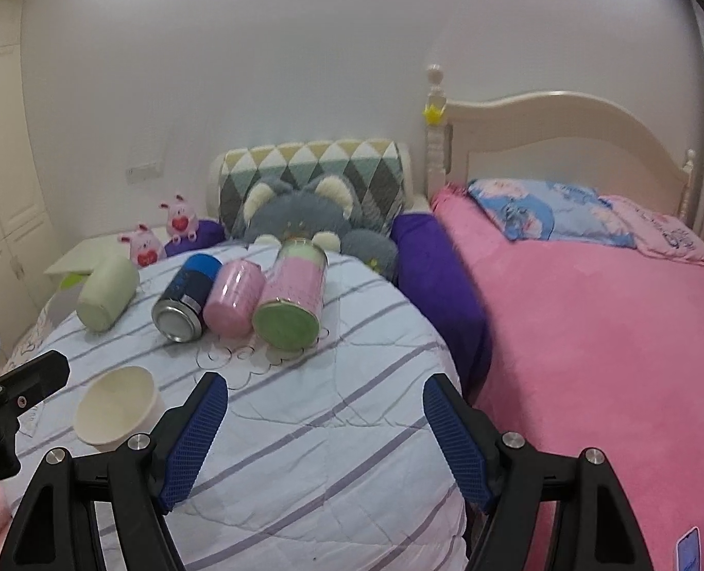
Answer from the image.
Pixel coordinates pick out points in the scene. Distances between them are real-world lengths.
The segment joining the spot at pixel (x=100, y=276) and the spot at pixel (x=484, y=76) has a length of 51.8 in.
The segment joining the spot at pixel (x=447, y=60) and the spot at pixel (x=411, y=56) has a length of 5.4 in.
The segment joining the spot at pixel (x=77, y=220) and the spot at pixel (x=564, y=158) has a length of 99.9 in.
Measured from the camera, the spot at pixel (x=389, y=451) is 8.5 in away.
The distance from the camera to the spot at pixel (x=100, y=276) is 13.4 in.
